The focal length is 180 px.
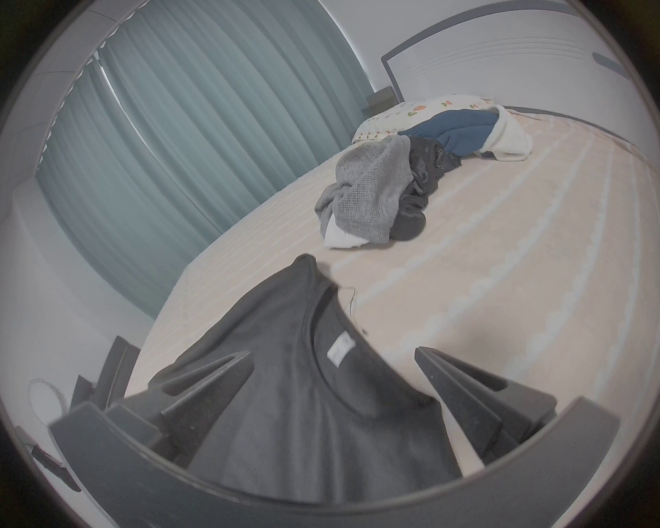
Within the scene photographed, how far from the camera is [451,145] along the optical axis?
28.9cm

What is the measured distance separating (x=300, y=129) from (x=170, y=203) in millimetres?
1190

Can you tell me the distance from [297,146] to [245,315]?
4.393 feet

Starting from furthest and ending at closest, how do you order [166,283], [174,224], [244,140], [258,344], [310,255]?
[166,283]
[174,224]
[244,140]
[310,255]
[258,344]

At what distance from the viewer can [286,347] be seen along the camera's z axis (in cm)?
20.3

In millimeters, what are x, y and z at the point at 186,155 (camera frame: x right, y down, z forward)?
(-1067, -812, 964)

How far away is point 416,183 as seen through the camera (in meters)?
0.268

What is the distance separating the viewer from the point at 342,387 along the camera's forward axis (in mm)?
146

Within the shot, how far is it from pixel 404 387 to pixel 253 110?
1573 millimetres

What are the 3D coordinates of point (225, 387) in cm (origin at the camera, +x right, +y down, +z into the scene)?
(-4.7, 5.5, 6.3)

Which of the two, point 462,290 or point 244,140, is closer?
point 462,290

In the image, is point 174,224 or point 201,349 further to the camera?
point 174,224

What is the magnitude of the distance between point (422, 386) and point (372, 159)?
0.995ft

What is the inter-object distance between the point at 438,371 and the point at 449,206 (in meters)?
0.260

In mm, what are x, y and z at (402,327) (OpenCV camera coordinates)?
(72, 62, 163)

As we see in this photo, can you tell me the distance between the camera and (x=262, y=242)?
0.521 metres

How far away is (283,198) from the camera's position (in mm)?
823

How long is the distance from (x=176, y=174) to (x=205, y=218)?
426 mm

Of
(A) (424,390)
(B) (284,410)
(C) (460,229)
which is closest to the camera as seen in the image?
(A) (424,390)

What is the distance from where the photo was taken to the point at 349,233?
0.255m

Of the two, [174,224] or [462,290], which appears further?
[174,224]

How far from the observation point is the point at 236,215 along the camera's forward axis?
4.351 feet

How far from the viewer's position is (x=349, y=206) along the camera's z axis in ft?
0.749
